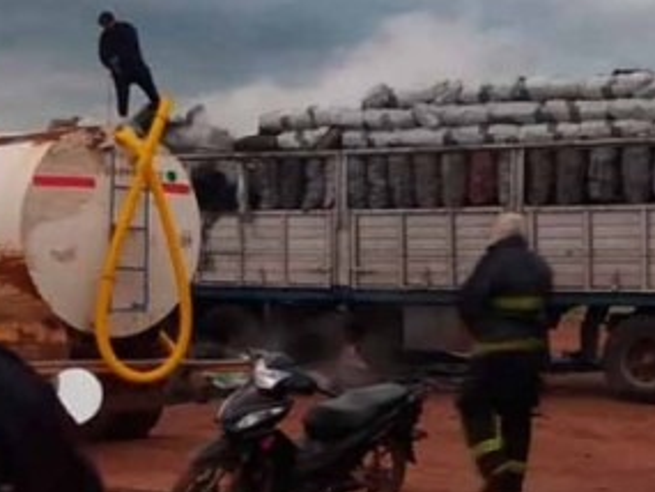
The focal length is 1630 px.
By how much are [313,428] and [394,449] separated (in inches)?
25.7

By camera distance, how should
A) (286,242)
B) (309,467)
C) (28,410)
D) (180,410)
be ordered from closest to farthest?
(28,410) < (309,467) < (180,410) < (286,242)

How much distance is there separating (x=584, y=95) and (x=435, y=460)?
6467 mm

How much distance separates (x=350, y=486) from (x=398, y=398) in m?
0.57

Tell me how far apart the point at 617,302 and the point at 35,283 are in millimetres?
6781

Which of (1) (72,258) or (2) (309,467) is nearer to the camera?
(2) (309,467)

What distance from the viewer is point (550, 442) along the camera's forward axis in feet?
44.8

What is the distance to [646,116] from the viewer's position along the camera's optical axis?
17.0 metres

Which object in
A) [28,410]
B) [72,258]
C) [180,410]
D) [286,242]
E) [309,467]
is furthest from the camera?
[286,242]

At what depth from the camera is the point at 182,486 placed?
27.6ft

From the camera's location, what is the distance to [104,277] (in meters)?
12.8

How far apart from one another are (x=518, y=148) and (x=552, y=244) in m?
1.12

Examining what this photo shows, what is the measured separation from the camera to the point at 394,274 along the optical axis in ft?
60.4

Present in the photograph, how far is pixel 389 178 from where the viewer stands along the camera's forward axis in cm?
1848

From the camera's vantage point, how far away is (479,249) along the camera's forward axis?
17.6 meters

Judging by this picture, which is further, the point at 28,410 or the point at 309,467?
the point at 309,467

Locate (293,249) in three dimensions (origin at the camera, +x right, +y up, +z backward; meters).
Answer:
(-0.41, -0.04, -19.23)

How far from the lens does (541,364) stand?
383 inches

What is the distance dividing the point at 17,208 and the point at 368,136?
6.98m

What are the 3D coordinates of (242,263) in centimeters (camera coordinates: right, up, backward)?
(-103, -21, -1979)

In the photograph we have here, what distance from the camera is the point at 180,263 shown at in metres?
13.2

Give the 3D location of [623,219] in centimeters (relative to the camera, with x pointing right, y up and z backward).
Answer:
(303, 27, -1675)

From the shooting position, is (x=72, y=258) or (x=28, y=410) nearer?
(x=28, y=410)
